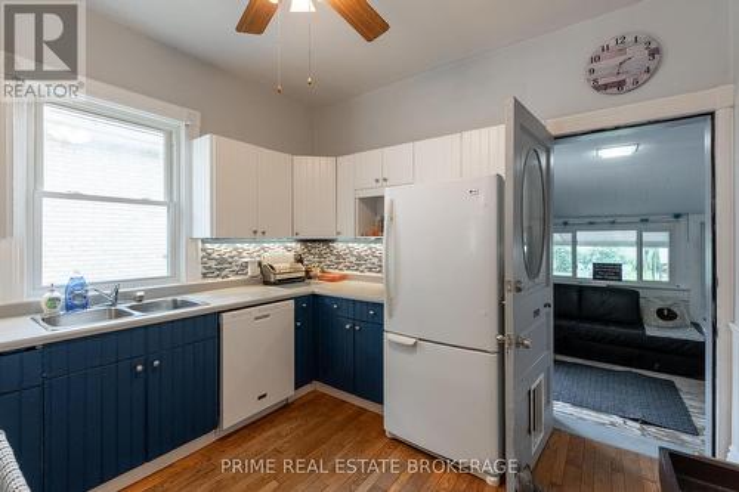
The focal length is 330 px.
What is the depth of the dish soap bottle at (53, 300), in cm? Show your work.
Endpoints: (51, 284), (51, 316)
Physical size ≈ 18.2 cm
Apparent size = 316 - 284 = 32 px
Depth = focal length × physical size / apparent size = 330 × 18.2 / 32 = 187.7 cm
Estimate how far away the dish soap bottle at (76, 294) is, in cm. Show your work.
Endpoints: (76, 272), (76, 311)
Physical size ≈ 23.4 cm
Apparent size = 311 - 272 = 39 px
Depth = focal length × physical size / apparent size = 330 × 23.4 / 39 = 198.0 cm
